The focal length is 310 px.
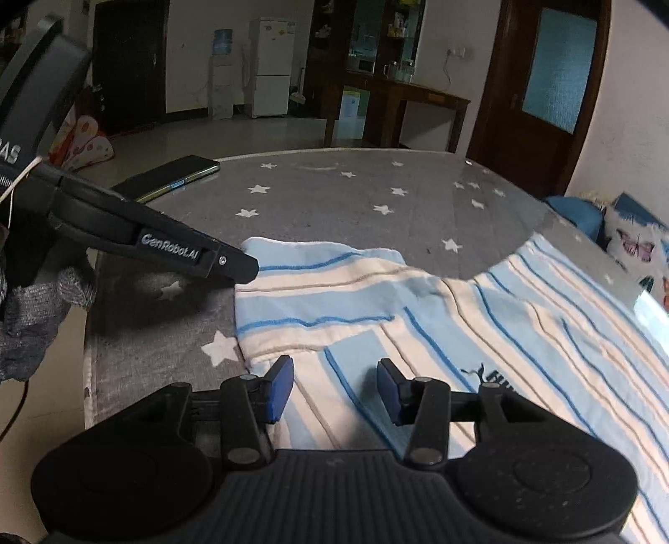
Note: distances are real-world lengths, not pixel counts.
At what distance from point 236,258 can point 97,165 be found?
3258mm

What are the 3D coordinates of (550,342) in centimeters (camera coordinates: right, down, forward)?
(18.3, 4.4, 21.3)

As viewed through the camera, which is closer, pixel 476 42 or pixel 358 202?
pixel 358 202

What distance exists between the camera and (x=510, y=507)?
3.8cm

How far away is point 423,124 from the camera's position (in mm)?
2394

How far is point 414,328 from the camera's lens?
0.664 ft

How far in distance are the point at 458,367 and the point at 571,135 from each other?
2202 millimetres

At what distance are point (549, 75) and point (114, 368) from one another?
9.124 feet

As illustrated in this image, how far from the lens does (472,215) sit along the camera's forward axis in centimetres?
38.0

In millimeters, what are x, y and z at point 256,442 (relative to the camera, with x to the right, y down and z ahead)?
(-17, 33, 61)

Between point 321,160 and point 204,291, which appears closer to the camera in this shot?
point 204,291

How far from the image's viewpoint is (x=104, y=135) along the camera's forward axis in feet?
6.89

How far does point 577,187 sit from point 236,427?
84.17 inches

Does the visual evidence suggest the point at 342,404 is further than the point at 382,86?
No

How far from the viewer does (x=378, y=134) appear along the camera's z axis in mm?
2981

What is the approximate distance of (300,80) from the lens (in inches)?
151.64

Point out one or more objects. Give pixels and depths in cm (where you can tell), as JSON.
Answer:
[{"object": "wooden side table", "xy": [397, 109]}, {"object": "shirt", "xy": [481, 318], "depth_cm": 21.7}]

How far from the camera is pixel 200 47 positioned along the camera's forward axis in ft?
9.49
